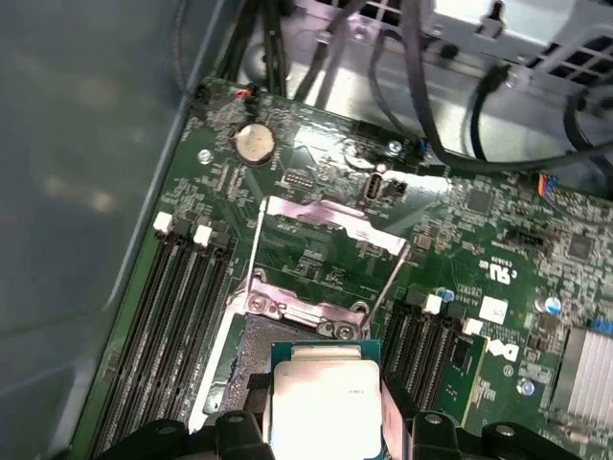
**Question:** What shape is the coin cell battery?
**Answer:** round and flat

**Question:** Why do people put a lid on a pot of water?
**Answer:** A lid traps heat so the water boils faster.

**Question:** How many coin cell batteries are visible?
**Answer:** one

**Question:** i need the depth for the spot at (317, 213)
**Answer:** 20.0 centimeters

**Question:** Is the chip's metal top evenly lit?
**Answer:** no, it's overexposed by glare

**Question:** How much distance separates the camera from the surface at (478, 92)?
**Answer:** 21.8 centimeters

